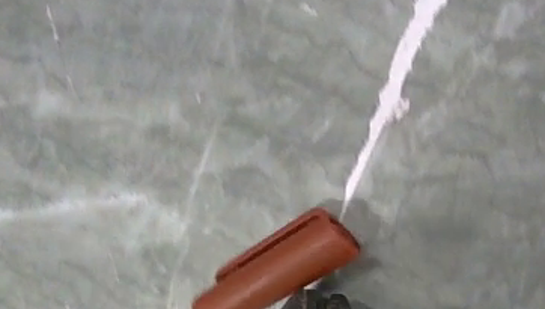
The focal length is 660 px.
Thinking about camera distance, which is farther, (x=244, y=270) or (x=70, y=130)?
(x=70, y=130)

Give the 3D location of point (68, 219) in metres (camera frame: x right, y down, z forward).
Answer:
(-0.052, 0.017, 0.176)

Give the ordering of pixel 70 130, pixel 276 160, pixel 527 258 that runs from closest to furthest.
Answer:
pixel 527 258
pixel 276 160
pixel 70 130

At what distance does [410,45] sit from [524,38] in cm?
2.4

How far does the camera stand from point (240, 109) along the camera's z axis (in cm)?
15.7

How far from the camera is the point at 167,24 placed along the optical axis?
0.534 ft

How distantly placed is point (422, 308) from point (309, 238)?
0.030m

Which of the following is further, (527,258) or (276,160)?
(276,160)

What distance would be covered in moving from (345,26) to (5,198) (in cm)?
10.2

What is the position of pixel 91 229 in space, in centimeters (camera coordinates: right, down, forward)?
(-4.6, 2.0, 17.3)

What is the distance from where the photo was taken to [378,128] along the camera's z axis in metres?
0.145

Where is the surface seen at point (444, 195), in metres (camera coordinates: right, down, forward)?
(0.038, 0.009, 0.140)

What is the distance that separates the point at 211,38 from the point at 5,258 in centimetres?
8.4

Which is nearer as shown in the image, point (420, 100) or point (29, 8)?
point (420, 100)

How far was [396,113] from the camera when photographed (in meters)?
0.143

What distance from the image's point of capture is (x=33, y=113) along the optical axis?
178mm

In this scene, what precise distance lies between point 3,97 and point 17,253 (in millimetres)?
41

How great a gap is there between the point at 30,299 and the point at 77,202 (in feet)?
0.103

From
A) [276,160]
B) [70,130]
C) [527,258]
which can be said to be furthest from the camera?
[70,130]

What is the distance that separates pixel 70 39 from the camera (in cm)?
17.3

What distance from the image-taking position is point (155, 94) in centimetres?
16.5

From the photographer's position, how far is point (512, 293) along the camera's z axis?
13.5 cm

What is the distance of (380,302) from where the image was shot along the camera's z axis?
0.146 metres
